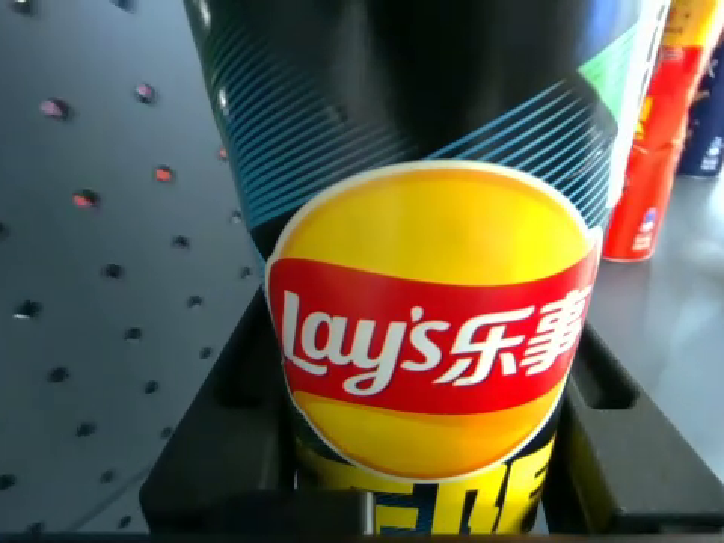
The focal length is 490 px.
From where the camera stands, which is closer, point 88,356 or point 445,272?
point 445,272

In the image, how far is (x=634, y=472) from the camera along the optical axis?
66 millimetres

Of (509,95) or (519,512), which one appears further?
(519,512)

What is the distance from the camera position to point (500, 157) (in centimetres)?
5.0

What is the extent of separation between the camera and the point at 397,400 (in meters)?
0.065

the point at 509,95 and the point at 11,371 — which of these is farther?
the point at 11,371

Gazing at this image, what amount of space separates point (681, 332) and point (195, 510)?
0.392 m

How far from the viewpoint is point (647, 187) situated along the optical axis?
0.376 meters

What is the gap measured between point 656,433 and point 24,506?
186mm

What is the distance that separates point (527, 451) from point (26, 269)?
0.476 feet

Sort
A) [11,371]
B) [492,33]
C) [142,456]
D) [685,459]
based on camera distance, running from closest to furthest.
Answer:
[492,33] → [685,459] → [11,371] → [142,456]

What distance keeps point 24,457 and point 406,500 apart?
145 millimetres

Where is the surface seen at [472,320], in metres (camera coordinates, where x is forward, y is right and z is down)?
(0.058, 0.013, 0.006)

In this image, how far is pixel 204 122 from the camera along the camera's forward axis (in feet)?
0.599

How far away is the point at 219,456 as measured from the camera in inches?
2.76

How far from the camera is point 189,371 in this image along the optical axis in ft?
0.671

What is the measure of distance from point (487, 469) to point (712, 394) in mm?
311

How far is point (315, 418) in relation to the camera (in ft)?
0.237

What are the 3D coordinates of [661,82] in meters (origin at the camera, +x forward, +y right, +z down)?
(0.337, 0.206, -0.130)

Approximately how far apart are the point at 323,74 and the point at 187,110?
14.3cm

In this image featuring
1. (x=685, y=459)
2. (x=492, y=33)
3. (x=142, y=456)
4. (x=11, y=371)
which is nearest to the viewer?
(x=492, y=33)

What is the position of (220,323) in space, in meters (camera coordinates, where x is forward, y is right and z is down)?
(0.212, -0.061, 0.023)

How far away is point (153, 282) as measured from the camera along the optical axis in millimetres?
181
